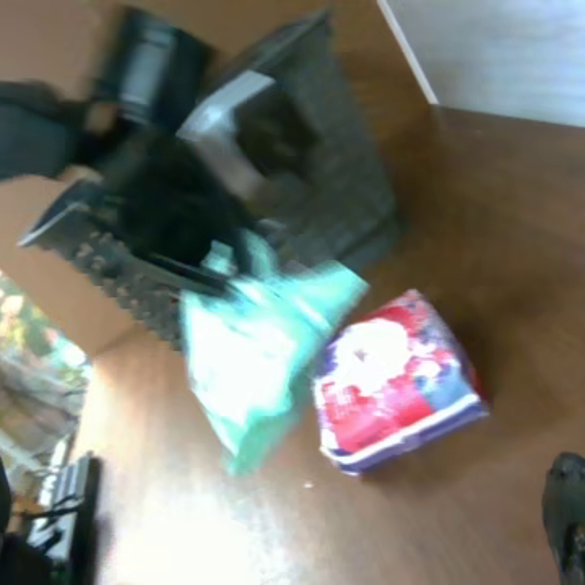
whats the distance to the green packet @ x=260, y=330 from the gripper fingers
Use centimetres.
13.3cm
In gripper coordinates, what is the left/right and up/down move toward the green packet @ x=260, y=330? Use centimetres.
0.4cm left / 3.8cm down
